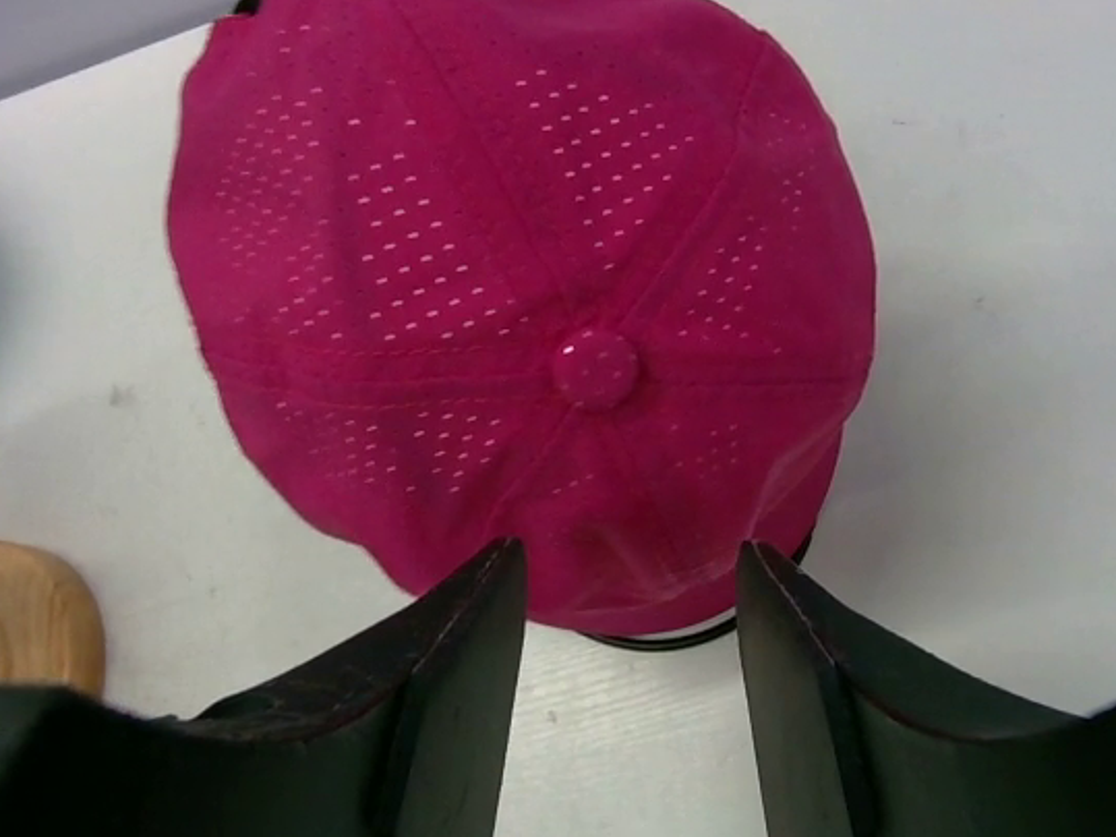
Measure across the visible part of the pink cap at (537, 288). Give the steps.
True span ~ 15.0 cm
Opposite edges: (171, 207), (868, 362)
Span in pixels = sqrt((868 - 171)**2 + (362 - 207)**2) = 714 px
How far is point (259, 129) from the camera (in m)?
0.15
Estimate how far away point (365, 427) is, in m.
0.15
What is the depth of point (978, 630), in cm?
31.7
